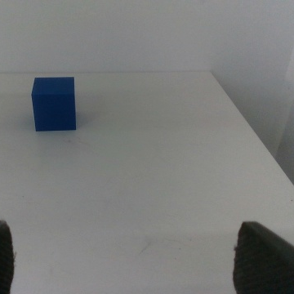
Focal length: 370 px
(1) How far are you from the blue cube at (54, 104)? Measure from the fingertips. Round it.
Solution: 35cm, roughly.
